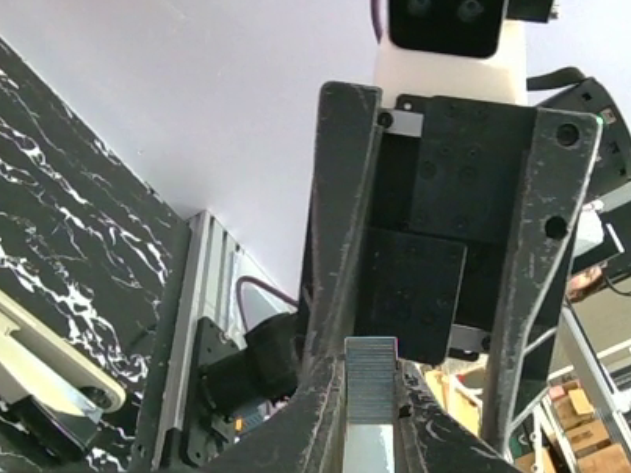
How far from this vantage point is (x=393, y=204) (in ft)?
0.773

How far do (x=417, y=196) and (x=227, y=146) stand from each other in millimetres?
636

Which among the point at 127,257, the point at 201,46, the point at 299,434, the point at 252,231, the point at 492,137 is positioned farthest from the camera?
the point at 252,231

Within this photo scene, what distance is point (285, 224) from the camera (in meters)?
0.927

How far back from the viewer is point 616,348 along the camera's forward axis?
3.662 metres

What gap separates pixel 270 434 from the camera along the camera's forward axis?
93 millimetres

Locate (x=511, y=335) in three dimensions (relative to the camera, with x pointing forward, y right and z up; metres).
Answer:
(0.171, 0.057, -0.029)

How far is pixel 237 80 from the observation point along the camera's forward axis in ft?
2.566

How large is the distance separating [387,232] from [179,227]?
2.021 feet

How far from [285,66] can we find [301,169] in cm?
14.9

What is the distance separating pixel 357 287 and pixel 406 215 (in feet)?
0.126

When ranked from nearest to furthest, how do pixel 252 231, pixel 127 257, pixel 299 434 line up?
1. pixel 299 434
2. pixel 127 257
3. pixel 252 231

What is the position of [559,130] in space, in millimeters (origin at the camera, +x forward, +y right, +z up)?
(202, 82, 36)

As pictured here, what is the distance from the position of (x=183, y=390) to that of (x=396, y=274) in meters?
0.437

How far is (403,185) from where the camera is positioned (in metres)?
0.235

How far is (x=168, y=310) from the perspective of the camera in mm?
685

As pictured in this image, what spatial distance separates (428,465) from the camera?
7.9 centimetres

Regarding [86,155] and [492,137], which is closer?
[492,137]

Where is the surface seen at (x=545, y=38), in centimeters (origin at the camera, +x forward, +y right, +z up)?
(75.0, 28.4, 24.4)

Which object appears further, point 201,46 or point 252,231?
point 252,231

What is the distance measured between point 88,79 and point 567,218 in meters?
0.682

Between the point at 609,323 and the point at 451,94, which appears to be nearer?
the point at 451,94

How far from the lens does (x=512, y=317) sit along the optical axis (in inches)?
6.87
